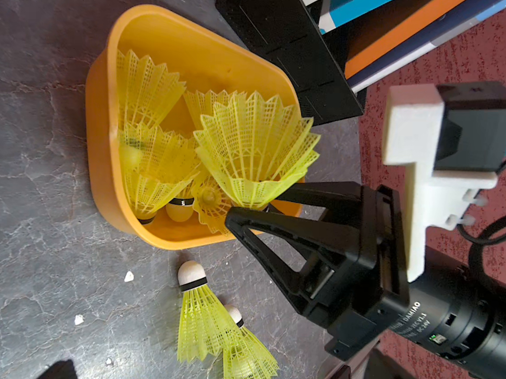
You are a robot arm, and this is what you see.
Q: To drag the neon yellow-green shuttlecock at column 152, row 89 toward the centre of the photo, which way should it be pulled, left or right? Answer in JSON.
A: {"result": "right"}
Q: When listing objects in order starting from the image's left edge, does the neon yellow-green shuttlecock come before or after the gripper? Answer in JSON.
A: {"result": "before"}
